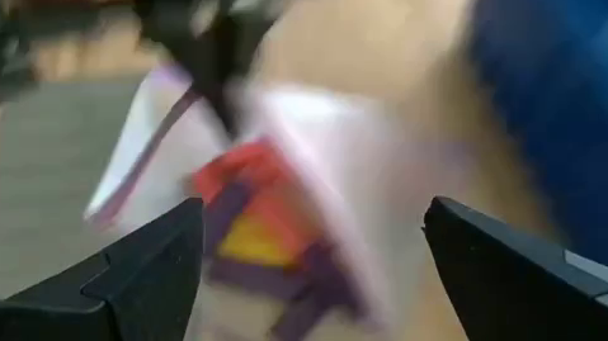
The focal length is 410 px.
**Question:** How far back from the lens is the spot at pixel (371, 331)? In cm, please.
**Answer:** about 34.8 cm

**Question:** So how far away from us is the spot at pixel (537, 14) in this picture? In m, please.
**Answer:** about 0.312 m

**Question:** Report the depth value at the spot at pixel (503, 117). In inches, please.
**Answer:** about 16.8 in

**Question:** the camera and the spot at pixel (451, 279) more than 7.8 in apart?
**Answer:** no

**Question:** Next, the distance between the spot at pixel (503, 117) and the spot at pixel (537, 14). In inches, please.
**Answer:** about 5.3 in

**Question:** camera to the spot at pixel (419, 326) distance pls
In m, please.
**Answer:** about 0.353 m

